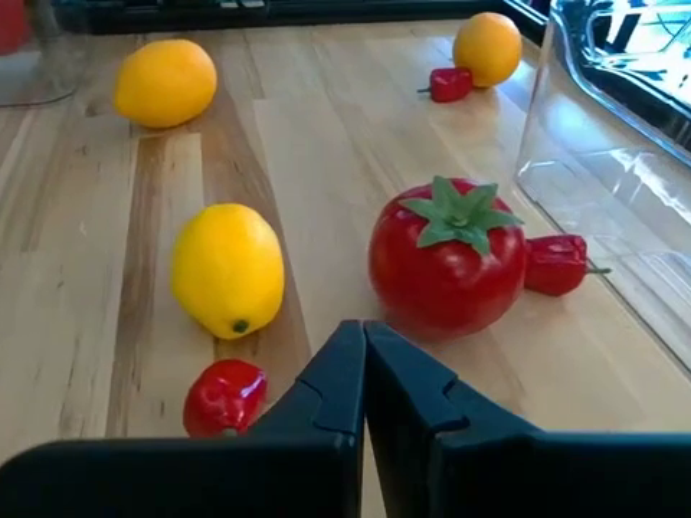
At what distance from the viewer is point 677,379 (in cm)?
21.8

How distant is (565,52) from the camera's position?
0.274 metres

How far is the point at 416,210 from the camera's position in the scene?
0.196 meters

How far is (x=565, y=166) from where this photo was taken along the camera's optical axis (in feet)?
1.127

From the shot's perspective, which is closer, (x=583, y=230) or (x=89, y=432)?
(x=89, y=432)

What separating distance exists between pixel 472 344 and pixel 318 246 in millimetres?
99

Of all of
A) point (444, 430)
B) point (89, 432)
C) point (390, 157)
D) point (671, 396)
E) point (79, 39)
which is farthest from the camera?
point (79, 39)

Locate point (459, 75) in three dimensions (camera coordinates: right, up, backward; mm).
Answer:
(97, 155, -400)

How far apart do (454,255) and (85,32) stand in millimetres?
489

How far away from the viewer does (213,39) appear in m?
0.485

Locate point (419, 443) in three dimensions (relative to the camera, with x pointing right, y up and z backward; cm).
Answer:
(1.0, -2.5, -6.4)

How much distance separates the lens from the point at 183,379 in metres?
0.200

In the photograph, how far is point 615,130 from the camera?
0.387 metres

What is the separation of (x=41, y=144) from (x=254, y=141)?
5.97 inches

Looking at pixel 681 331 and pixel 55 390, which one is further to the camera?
pixel 681 331

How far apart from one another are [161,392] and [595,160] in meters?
0.331

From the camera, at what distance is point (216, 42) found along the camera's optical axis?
47.9 cm

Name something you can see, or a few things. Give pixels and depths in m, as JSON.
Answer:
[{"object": "tomato", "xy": [446, 259], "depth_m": 0.185}, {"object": "yellow lemon", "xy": [228, 269], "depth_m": 0.195}, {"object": "small red berry", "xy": [222, 396], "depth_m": 0.174}]
